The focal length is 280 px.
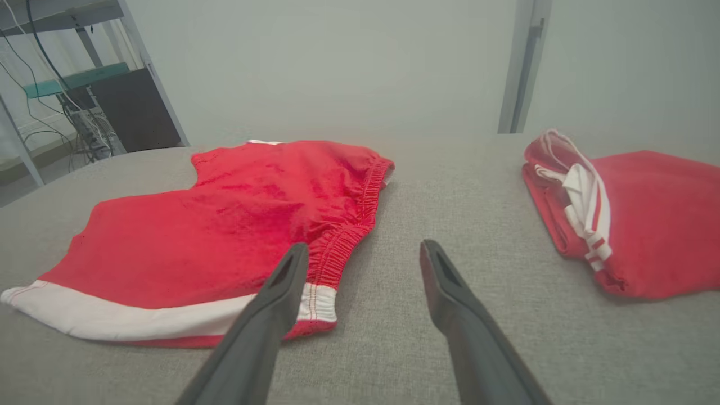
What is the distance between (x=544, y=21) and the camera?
55.0 cm

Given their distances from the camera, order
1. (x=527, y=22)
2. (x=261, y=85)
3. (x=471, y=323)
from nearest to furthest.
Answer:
(x=471, y=323) < (x=527, y=22) < (x=261, y=85)

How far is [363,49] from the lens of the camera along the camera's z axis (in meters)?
0.626

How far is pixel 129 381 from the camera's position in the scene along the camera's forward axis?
0.182 meters

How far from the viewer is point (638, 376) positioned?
0.143 m

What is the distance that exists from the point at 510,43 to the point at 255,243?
65.2 cm

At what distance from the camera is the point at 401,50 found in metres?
0.615

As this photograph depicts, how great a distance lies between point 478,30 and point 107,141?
1315 mm

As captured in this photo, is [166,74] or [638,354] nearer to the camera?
[638,354]

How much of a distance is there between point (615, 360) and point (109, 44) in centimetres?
180.4

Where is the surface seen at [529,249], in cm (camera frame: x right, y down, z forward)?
(13.2, 3.8, 21.5)

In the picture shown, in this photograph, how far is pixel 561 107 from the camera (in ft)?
2.067

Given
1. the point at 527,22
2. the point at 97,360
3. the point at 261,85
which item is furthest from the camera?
the point at 261,85

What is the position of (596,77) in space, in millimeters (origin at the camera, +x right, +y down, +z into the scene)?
(518, -271, 587)

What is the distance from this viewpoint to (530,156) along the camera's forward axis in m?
0.292

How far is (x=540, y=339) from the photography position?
0.542 ft

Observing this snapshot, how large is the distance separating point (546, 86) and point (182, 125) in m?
0.962

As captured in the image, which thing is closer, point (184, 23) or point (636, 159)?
point (636, 159)

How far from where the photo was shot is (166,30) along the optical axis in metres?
0.656

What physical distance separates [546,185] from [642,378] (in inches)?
6.42

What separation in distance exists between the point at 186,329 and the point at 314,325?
97mm

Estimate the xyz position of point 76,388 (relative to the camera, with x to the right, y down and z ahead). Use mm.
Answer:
(-203, 134, 184)

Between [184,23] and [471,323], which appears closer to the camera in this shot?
[471,323]
